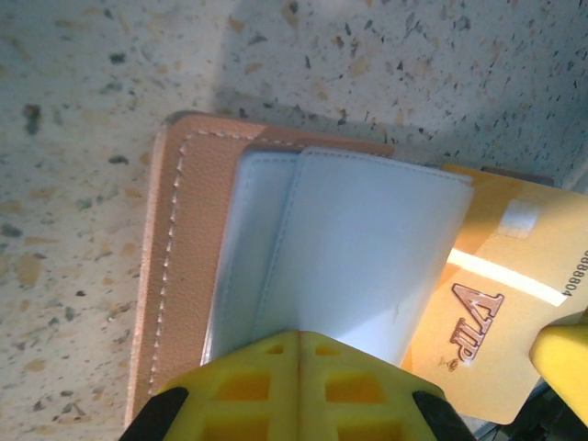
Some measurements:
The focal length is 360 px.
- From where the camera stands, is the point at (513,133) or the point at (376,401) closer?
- The point at (376,401).
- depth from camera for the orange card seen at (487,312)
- 11.2 cm.
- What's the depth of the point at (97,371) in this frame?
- 7.3 cm.
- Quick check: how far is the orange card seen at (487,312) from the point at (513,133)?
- 6.5 cm.
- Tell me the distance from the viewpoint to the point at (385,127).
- 9.1 cm.
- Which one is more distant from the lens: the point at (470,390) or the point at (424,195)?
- The point at (470,390).
